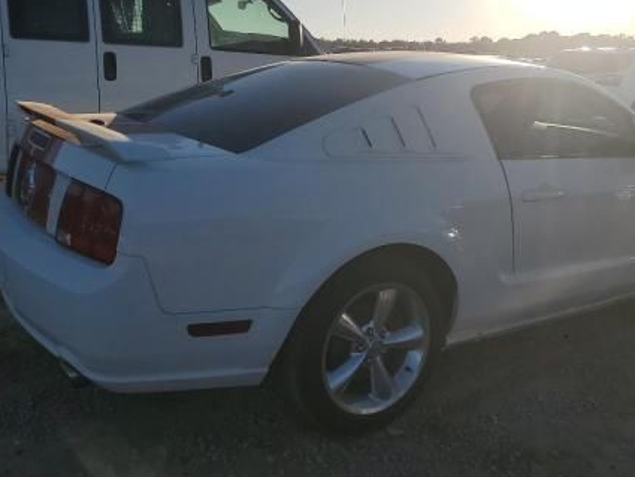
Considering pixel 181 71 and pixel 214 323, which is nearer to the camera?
pixel 214 323

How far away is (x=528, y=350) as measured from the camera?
383cm

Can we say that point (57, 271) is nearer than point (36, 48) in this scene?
Yes

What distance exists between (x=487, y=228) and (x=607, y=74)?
31.8 feet

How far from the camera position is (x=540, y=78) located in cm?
347

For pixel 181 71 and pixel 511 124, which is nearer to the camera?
pixel 511 124

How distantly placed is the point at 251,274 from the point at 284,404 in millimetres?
751

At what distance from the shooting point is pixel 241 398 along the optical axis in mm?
3270

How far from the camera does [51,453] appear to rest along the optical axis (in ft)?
9.31

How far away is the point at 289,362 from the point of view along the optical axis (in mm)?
2726

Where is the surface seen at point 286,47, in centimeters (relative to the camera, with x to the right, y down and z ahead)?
(-29, -178, 688)

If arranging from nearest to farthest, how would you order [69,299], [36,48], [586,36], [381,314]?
[69,299]
[381,314]
[36,48]
[586,36]

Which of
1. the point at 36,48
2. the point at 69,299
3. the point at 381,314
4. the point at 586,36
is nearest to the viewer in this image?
the point at 69,299

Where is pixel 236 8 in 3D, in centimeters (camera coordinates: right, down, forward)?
(-72, -206, 663)

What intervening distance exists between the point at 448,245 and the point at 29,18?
403 centimetres

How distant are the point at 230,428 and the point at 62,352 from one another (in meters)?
0.77

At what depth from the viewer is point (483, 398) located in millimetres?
3324

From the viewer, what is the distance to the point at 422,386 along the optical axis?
3.09m

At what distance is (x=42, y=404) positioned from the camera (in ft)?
10.4

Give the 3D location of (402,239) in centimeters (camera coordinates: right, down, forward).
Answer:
(32, 1, 279)

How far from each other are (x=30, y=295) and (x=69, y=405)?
0.67 meters

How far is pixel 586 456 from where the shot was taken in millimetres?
2891

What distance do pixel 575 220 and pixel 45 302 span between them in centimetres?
227
